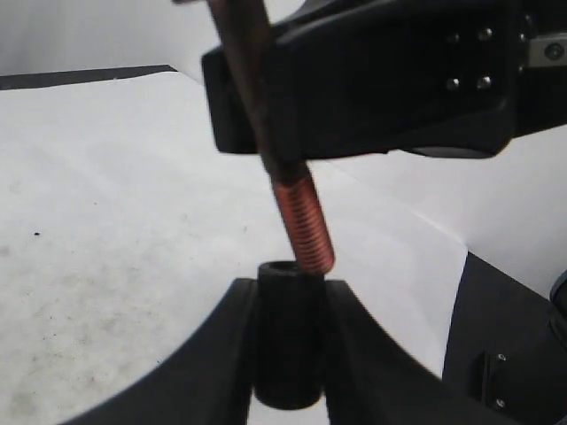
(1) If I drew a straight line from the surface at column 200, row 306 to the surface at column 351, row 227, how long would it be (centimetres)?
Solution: 27.6
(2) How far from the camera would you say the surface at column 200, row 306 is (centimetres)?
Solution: 37.9
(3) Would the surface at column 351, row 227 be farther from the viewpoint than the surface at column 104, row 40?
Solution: no
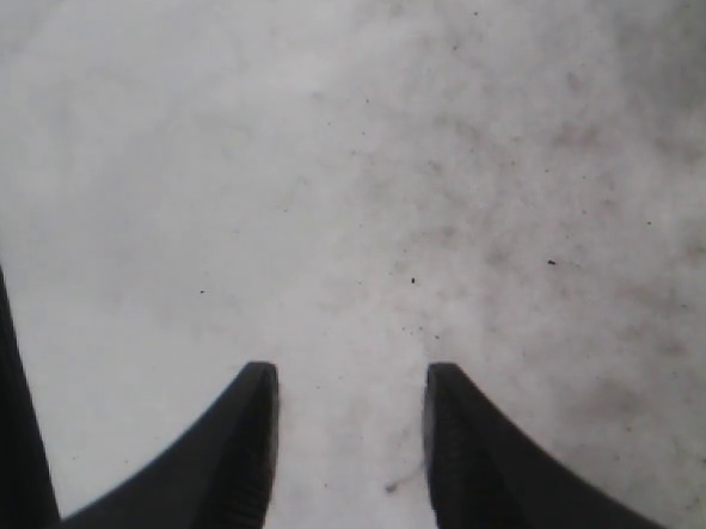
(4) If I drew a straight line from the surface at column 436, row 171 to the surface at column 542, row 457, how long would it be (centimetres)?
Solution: 15.2
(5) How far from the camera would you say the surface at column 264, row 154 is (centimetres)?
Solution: 25.0
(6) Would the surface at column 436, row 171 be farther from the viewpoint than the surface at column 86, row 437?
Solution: no
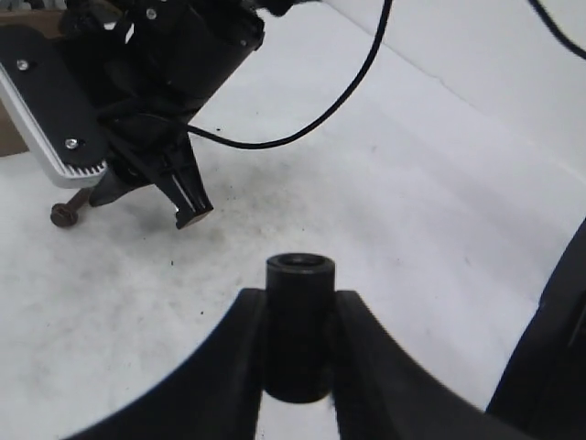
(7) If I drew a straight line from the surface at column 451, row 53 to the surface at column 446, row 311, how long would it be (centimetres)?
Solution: 51.0
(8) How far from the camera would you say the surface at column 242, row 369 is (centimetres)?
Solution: 7.9
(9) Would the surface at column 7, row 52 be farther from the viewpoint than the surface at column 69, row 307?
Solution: no
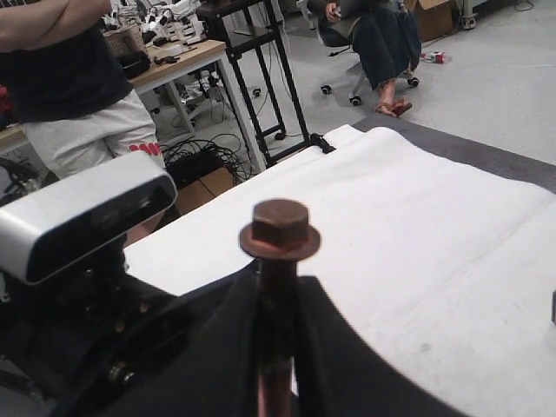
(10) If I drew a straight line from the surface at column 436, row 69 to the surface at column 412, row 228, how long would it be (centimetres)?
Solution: 253.8
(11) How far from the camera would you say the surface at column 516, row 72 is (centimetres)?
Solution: 244.5
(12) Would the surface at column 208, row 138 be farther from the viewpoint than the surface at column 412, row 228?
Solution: yes
